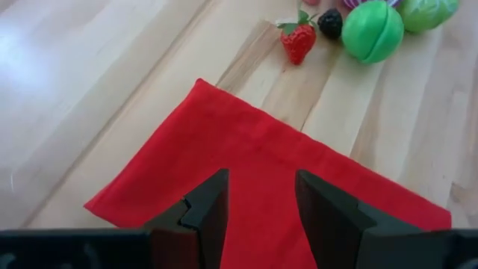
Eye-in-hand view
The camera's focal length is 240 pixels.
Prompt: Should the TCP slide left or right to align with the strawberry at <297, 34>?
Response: Going by the photo, right.

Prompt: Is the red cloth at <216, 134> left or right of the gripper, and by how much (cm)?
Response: Best guess: 3.0 cm left.

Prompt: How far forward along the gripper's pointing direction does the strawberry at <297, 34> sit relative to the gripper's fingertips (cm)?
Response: About 14.4 cm.

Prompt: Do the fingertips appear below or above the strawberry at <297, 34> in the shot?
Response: The fingertips appear below the strawberry at <297, 34> in the shot.

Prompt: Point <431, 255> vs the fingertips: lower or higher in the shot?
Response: Point <431, 255> is lower in the shot.

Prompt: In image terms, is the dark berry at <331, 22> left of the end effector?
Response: No

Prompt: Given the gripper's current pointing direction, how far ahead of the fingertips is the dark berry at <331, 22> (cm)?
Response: Around 17.7 cm forward.

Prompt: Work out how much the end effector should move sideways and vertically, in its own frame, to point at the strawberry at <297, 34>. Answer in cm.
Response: Aligning the claw with the strawberry at <297, 34> in the end effector's frame takes 4.1 cm right and 6.8 cm up.

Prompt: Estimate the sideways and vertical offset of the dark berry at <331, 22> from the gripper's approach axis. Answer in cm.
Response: It's 8.2 cm right and 8.2 cm up in the gripper's frame.

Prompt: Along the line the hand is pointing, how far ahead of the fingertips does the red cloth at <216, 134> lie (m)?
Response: 0.090 m forward.

